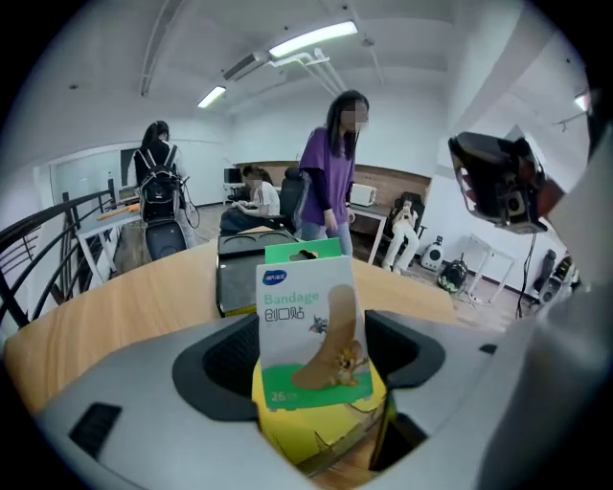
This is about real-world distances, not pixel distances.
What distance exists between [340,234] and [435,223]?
212.2cm

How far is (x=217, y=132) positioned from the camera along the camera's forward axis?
3.650 m

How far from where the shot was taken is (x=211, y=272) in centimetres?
41.6

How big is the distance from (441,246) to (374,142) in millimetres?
2152

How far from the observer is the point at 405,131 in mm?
1864

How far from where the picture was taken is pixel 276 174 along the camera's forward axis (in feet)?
11.919

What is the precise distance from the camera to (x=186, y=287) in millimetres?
337

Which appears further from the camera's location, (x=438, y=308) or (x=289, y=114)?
(x=289, y=114)

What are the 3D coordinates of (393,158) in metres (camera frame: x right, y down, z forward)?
(1.509, -1.551, 2.157)

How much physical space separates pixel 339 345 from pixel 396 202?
111.73 inches

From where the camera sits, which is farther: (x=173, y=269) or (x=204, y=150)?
(x=204, y=150)

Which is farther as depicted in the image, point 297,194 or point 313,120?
point 313,120

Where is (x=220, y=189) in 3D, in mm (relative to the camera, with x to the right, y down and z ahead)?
(-3194, -2034, 4617)

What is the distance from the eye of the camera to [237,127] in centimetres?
374.3

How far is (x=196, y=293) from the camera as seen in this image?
0.328m

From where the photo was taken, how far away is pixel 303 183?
157.3 centimetres

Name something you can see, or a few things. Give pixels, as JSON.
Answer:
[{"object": "yellow box", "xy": [321, 426]}, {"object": "bandage box", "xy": [308, 336]}]

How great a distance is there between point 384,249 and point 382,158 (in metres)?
1.661
